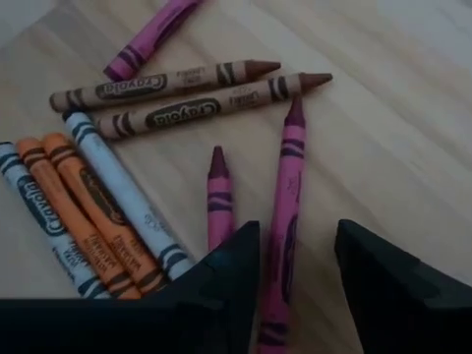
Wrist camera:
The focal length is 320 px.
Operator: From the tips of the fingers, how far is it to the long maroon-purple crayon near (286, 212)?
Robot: ~9 mm
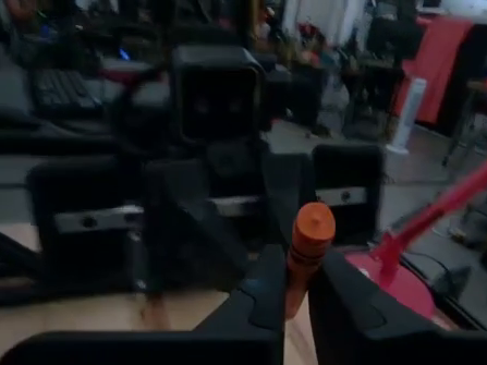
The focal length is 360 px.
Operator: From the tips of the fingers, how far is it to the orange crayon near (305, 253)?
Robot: ~25 mm
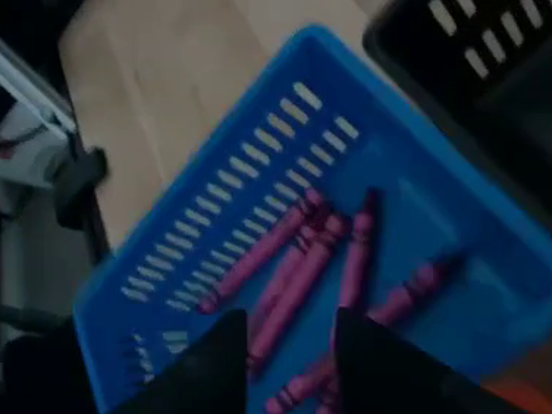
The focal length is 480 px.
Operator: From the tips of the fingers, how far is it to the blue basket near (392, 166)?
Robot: ~96 mm
